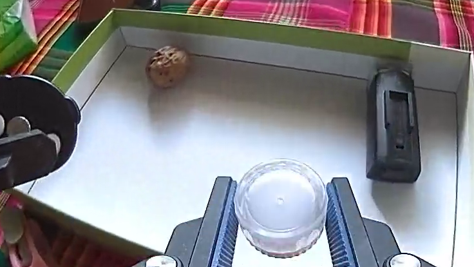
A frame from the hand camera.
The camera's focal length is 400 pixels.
Q: How far is the black block from where the picture was taken? Roughly is fine.
A: 19 cm
Q: How wide is the black block, for grasping purposes? Roughly is fine.
A: 3 cm
